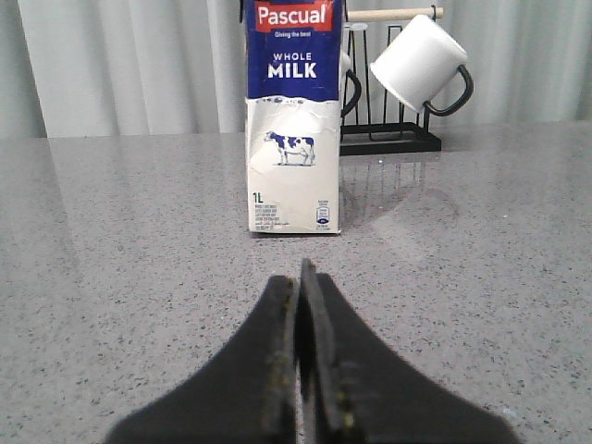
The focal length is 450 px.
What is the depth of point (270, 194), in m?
0.36
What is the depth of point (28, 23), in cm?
72.4
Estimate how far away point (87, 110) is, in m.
0.78
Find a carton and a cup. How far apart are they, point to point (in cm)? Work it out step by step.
Carton: pixel (292, 36), depth ≈ 32.3 cm
Cup: pixel (424, 57), depth ≈ 53.7 cm
Offset in the image plane ≈ 16.2 cm
Depth offset = 53.7 − 32.3 = 21.4 cm
Total distance = √(offset in the image plane² + depth offset²) = √(16.2² + 21.4²) = 26.8 cm
